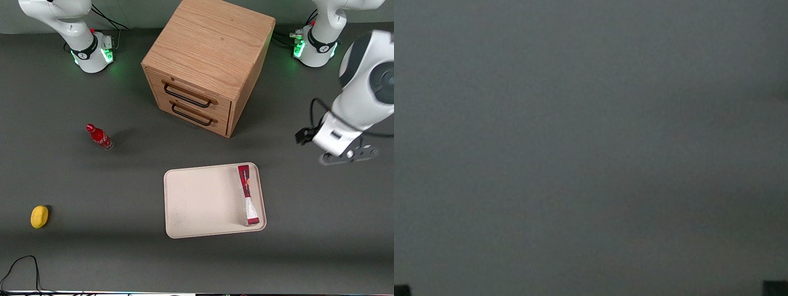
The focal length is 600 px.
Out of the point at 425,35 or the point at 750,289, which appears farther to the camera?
the point at 750,289

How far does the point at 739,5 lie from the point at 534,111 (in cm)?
18.2

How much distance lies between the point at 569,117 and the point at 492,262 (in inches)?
5.95

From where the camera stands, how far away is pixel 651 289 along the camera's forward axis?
0.522 m

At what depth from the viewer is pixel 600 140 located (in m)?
0.484

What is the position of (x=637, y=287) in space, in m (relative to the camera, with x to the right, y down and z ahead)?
(0.040, 0.119, 0.523)

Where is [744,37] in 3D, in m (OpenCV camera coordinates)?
(0.117, -0.084, 0.442)

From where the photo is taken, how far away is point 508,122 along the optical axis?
1.606ft

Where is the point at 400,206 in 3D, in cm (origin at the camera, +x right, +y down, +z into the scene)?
(-16.3, 4.9, 52.7)

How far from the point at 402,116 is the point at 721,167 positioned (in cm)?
26.5

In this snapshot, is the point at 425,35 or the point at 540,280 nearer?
the point at 425,35

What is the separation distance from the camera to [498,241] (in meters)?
0.526

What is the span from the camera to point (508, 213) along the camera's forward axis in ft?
1.695

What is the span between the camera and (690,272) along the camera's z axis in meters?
0.512

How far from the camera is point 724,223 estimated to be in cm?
49.3

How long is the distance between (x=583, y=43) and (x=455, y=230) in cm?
19.9

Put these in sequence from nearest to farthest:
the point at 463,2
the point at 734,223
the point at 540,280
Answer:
the point at 463,2
the point at 734,223
the point at 540,280

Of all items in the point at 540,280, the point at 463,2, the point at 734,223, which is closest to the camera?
the point at 463,2

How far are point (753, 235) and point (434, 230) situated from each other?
272 millimetres

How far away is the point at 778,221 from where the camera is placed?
48.6cm

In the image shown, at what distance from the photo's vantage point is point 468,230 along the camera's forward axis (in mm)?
527

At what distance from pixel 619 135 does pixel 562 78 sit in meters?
0.065
